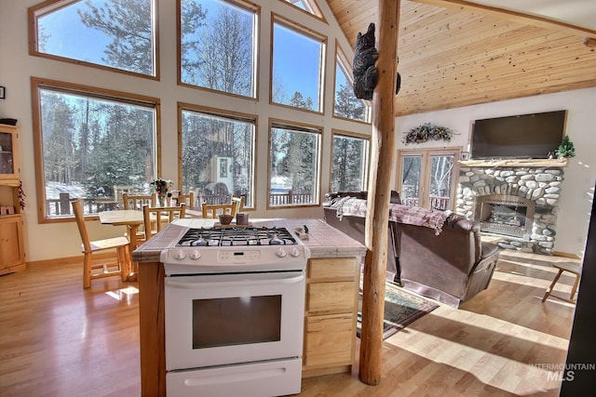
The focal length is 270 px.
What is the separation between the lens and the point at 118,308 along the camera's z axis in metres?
2.54

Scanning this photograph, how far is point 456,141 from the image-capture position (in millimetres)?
6109

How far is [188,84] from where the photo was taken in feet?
14.2

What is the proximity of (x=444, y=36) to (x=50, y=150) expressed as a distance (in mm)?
6353

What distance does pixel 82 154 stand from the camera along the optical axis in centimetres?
370

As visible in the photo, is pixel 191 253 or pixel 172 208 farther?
pixel 172 208

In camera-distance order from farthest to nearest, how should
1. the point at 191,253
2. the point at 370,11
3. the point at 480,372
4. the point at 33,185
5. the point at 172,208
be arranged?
the point at 370,11 > the point at 33,185 > the point at 172,208 > the point at 480,372 > the point at 191,253

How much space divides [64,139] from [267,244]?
3.74 m

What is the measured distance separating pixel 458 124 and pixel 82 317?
7.21 m

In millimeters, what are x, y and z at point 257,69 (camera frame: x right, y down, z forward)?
(-755, -2412, 5012)

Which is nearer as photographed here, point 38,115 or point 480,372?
point 480,372

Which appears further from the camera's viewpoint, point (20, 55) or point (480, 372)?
point (20, 55)

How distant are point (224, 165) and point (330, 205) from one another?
209 centimetres

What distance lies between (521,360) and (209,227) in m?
2.58

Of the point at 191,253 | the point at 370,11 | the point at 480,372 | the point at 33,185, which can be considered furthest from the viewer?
the point at 370,11

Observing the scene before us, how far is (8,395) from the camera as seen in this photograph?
155 cm

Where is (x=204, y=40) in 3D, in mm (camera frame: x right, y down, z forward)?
(-1565, -2647, 4496)

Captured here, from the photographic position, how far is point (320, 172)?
6098 mm

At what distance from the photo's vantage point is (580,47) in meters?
4.05

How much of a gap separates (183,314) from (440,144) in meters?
6.67

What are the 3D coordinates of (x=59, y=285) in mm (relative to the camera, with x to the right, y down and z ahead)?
(-2613, 958, 2941)

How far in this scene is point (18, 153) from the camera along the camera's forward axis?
319 cm

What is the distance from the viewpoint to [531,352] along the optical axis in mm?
2145
